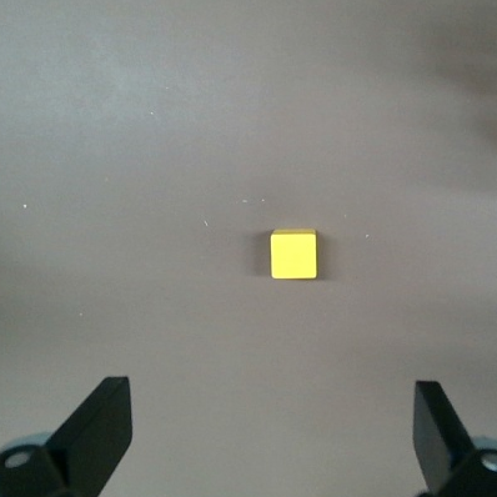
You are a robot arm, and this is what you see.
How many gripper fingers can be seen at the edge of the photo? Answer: Two fingers
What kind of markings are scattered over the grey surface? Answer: Tiny pale specks
how much distance between gripper fingers and the block seen at (295, 254)
(Unit: cm) Roughly is fine. Just the number. Answer: 37
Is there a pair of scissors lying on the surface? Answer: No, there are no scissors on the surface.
